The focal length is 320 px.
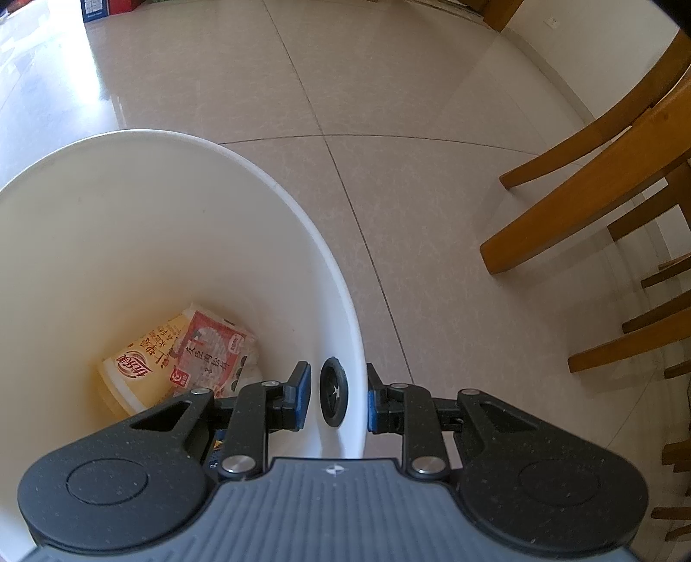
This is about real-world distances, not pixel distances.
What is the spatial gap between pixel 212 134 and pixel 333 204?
24.9 centimetres

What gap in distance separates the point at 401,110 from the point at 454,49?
65.9 centimetres

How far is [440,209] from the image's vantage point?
56.6cm

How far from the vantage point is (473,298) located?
515 mm

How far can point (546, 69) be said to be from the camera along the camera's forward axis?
1220mm

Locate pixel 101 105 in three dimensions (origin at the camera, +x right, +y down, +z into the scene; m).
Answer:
(-0.478, -0.383, 0.440)

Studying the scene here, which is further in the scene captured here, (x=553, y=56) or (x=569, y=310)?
(x=553, y=56)

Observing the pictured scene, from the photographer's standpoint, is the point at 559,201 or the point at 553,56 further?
the point at 553,56

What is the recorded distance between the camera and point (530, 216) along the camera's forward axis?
0.452 metres

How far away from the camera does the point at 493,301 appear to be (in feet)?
1.730

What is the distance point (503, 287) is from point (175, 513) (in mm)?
609

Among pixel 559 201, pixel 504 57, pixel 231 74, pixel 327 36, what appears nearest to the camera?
pixel 559 201

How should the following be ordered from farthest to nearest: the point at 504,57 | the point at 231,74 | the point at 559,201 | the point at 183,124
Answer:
the point at 504,57 → the point at 231,74 → the point at 183,124 → the point at 559,201

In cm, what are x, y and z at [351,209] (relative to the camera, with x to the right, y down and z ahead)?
(2.3, -13.6, 50.6)

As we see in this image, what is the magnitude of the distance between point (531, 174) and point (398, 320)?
489 mm

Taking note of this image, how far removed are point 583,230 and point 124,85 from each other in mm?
1233

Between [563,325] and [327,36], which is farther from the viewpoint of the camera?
[327,36]

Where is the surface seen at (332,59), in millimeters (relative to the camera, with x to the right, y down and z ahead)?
(-11, -585, 654)

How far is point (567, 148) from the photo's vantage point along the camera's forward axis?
501 mm

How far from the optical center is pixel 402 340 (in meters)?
0.453

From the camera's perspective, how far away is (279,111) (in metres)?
0.541

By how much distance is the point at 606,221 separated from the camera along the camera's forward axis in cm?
83.0

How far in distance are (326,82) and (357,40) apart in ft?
1.004
